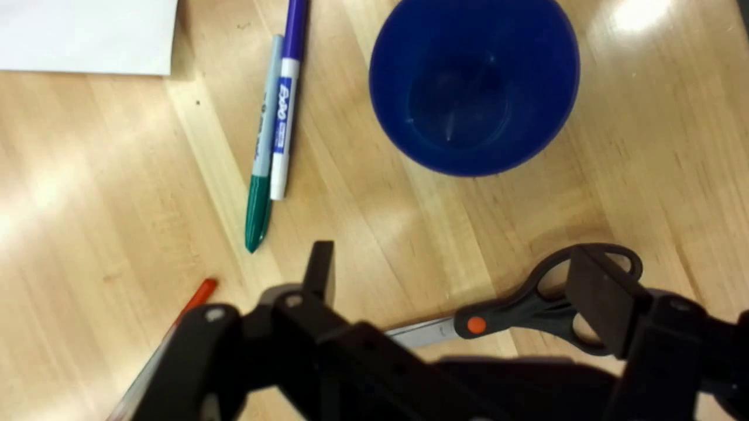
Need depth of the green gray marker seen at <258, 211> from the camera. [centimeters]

28.1

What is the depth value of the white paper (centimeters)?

28.2

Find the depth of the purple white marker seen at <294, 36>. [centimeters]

26.1

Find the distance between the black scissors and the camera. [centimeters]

25.8

